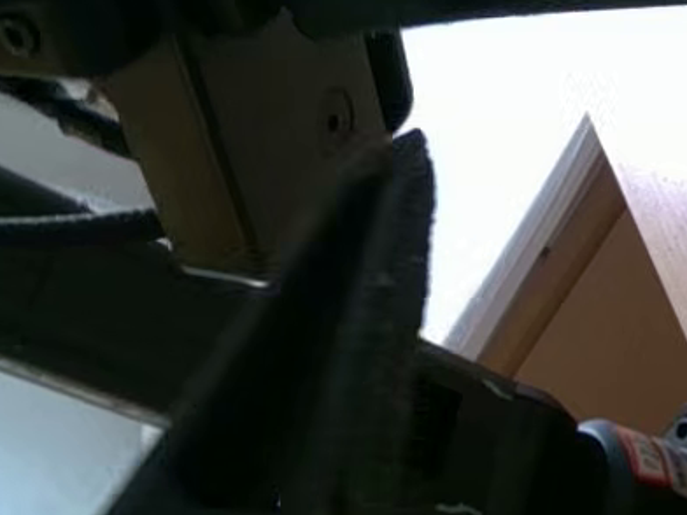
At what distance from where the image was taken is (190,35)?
6.05 inches

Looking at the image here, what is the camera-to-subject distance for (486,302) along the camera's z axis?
1.616m

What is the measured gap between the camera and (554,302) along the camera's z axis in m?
1.576

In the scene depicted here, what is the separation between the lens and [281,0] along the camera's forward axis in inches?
6.24

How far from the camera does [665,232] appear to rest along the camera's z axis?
0.576 meters

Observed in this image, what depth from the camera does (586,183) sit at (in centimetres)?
139.6

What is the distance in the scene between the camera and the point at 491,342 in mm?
1640

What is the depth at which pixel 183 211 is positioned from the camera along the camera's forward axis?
168 mm

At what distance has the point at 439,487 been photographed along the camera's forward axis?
49.4 cm
